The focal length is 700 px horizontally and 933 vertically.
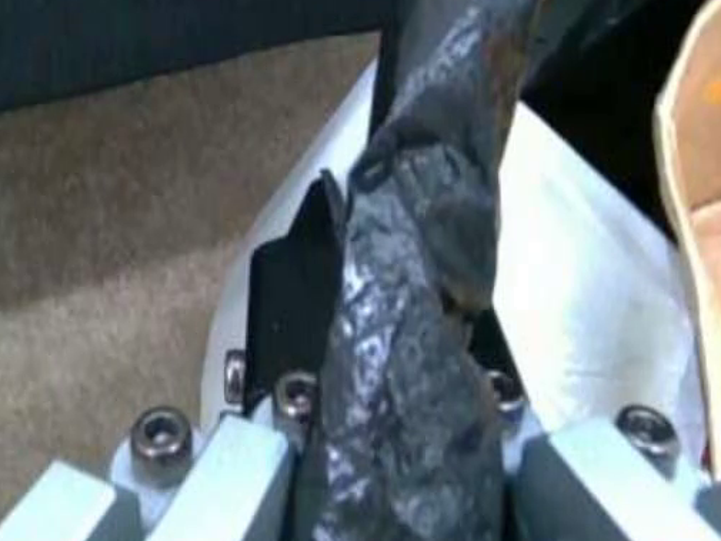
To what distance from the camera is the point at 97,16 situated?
0.716 feet

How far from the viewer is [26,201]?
16.23 inches

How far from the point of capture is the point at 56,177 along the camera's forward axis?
0.424 metres

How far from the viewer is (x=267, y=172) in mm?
487

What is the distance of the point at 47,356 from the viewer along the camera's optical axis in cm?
39.2

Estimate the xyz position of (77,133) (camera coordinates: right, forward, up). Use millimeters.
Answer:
(-187, 439, 68)

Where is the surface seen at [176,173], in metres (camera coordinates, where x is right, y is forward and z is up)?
(-0.125, 0.458, 0.049)

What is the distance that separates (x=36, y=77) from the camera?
0.224 m

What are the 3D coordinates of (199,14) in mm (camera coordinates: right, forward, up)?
(-58, 241, 69)

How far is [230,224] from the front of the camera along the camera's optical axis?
18.24 inches

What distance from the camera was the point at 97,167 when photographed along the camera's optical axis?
437 millimetres

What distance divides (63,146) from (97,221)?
0.046m

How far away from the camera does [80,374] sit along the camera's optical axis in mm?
397
